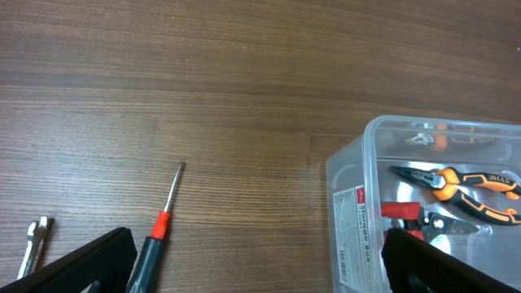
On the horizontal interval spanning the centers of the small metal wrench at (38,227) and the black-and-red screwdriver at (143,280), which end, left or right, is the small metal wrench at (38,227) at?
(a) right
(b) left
(b)
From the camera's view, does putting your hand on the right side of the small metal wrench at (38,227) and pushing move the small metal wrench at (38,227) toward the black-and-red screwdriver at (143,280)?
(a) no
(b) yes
(a)
